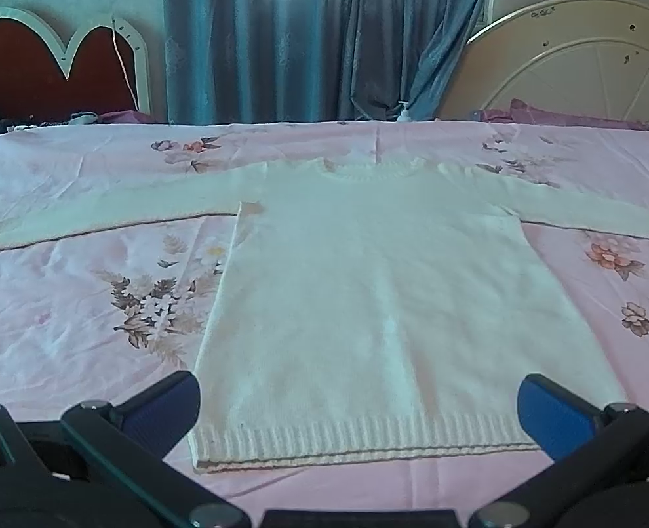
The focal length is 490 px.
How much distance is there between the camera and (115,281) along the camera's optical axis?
1.621ft

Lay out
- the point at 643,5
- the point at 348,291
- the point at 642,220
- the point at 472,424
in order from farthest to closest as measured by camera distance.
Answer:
1. the point at 643,5
2. the point at 642,220
3. the point at 348,291
4. the point at 472,424

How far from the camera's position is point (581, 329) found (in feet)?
1.37

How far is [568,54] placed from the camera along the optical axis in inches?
71.08

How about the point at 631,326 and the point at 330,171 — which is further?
the point at 330,171

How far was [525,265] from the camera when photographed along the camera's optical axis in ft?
1.69

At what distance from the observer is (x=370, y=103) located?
1930mm

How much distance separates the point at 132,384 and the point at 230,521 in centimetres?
35.0

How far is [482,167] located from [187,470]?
67.4 cm

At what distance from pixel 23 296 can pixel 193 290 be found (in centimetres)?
20.0

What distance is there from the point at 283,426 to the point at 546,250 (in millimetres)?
393

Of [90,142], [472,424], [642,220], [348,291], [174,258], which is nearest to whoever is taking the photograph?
[472,424]

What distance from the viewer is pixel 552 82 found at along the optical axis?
1.88 meters

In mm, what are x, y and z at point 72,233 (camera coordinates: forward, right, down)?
(577, -331, -39)

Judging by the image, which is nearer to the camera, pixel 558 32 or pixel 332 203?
pixel 332 203

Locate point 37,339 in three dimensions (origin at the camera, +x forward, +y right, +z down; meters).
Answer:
(0.409, -0.280, 0.073)

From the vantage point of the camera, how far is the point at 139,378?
0.38 metres

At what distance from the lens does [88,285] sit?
1.588 ft

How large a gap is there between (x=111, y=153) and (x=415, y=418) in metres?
0.69

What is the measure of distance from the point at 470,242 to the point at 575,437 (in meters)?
0.48

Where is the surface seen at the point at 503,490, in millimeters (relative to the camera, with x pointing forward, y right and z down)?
(288, 118, 154)

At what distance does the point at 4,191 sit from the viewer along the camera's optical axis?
2.203 ft

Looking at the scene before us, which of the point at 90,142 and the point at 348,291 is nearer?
the point at 348,291
